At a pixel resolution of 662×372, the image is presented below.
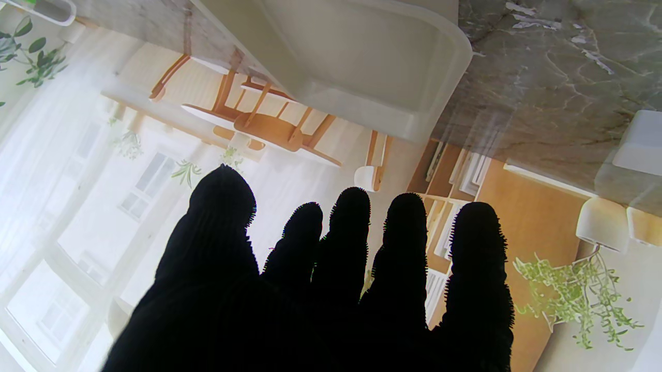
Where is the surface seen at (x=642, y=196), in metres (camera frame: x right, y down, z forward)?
(0.430, 0.009, 0.372)

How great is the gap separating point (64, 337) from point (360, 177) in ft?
2.19

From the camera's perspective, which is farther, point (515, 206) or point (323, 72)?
point (515, 206)

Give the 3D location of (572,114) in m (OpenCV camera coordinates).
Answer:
(0.228, -0.069, 0.256)

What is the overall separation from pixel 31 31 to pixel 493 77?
114.9cm

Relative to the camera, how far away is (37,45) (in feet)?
2.52

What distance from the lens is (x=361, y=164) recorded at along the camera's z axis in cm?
53.2

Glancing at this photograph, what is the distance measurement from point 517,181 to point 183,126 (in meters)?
0.69

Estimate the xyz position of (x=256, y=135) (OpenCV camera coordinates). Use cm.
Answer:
(-14.2, -11.5, 59.8)

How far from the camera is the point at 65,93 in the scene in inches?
28.45

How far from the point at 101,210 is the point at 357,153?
58.8 cm

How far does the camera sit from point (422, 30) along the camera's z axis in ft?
0.73

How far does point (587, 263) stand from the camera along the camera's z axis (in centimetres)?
42.0

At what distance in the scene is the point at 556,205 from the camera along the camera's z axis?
45.2cm

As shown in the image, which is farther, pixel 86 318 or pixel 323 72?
pixel 86 318

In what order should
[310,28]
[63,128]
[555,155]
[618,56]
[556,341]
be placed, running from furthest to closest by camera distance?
[63,128]
[556,341]
[555,155]
[310,28]
[618,56]

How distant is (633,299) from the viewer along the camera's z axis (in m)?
0.40

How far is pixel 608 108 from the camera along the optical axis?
22.4 centimetres

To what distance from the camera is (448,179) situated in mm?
494

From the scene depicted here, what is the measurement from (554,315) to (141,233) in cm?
74.7

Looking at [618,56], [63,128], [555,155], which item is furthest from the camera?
[63,128]

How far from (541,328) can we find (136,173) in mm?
823

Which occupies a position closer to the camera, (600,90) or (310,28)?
(600,90)
